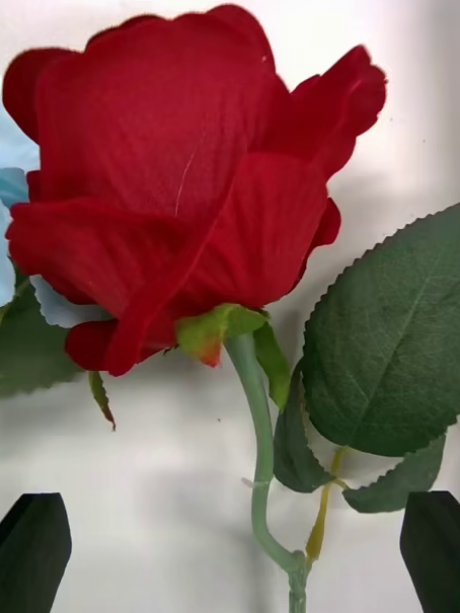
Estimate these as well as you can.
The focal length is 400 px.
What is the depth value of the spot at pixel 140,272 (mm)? 73 mm
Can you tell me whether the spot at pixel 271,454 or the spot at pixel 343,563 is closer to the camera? the spot at pixel 271,454
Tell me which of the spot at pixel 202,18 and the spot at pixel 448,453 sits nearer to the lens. the spot at pixel 202,18
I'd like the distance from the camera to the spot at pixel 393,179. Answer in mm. 127 mm
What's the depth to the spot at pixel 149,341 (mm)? 81 mm
